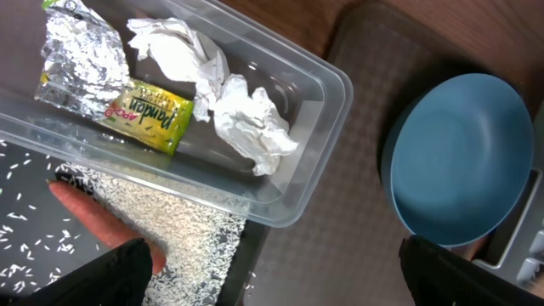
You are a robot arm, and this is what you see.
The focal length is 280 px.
Could you estimate how far the surface at [359, 97] is from the camera?
About 320 millimetres.

Could you estimate how far the surface at [246, 175] is from the camera?
About 302 millimetres.

Could you estimate how far the surface at [448, 259] is from the camera?
About 74 millimetres.

Could you estimate how far the surface at [308, 129] is from the camera?
About 253 millimetres.

Could you estimate how far the surface at [75, 20] is from the camera?
About 211 millimetres.

